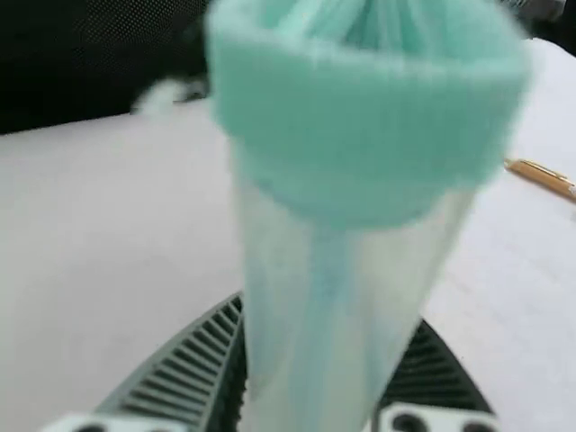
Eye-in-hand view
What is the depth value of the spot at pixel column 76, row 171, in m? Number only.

0.385

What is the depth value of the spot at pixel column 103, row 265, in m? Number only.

0.300

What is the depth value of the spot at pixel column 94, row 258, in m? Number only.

0.305

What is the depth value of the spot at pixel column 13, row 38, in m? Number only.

0.367

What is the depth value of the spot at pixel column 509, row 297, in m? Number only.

0.274

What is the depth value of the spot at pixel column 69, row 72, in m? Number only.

0.410

